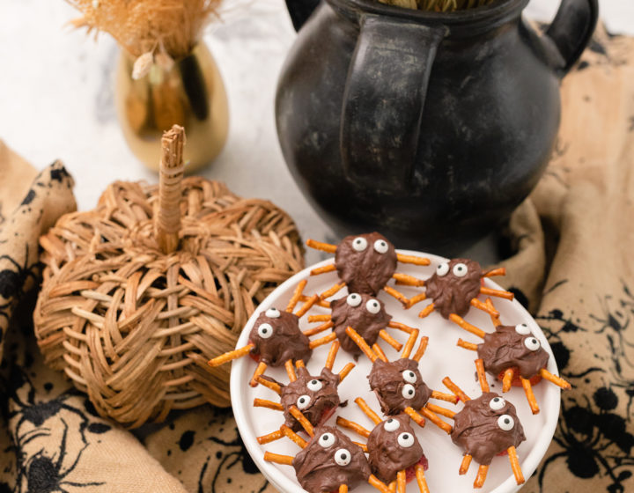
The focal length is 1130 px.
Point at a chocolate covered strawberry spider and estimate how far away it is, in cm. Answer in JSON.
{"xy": [327, 459], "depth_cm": 71.3}
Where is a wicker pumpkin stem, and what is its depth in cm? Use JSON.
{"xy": [170, 189], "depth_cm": 81.0}
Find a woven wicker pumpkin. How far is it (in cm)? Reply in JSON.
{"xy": [158, 290], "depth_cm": 83.7}
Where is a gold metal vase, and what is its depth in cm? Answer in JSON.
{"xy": [173, 106], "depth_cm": 100.2}
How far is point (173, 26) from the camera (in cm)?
95.0
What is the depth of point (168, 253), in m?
0.868
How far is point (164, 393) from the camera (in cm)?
85.6
